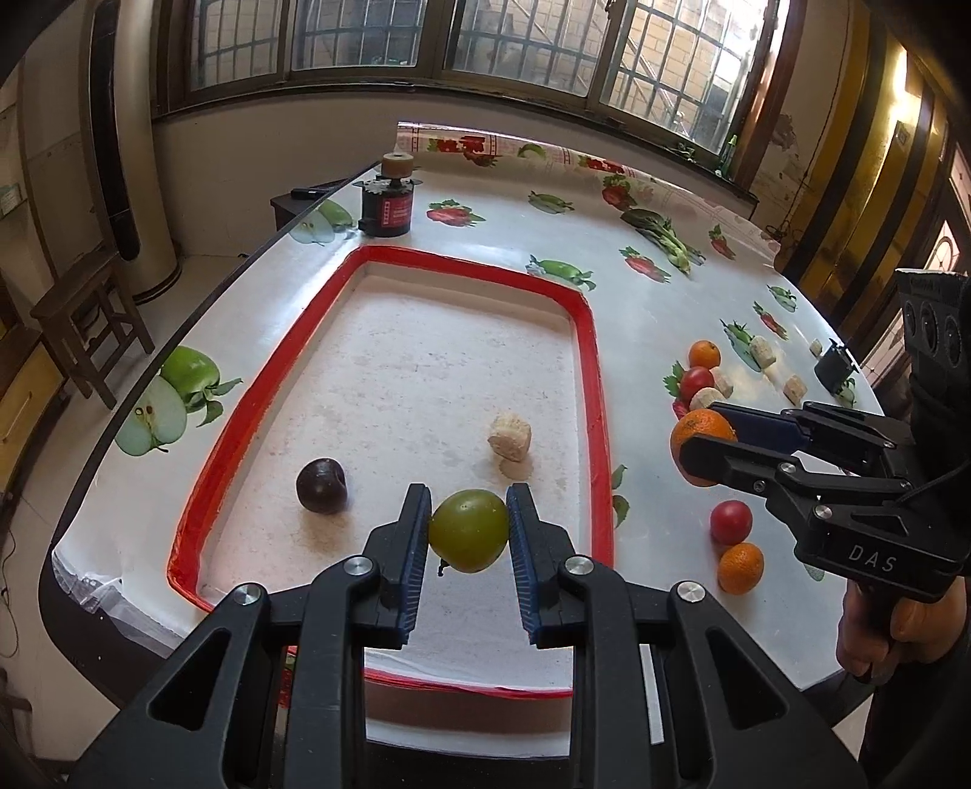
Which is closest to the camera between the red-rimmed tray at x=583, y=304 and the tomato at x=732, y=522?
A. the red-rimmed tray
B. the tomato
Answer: B. the tomato
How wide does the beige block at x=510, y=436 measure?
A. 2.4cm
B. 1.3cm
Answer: A. 2.4cm
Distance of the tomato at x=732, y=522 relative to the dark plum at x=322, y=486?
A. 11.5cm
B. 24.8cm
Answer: B. 24.8cm
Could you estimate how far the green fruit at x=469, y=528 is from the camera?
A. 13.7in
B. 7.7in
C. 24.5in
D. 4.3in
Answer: D. 4.3in
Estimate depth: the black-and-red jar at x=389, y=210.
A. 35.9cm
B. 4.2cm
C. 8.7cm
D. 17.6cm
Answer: A. 35.9cm
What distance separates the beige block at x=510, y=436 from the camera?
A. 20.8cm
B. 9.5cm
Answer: A. 20.8cm
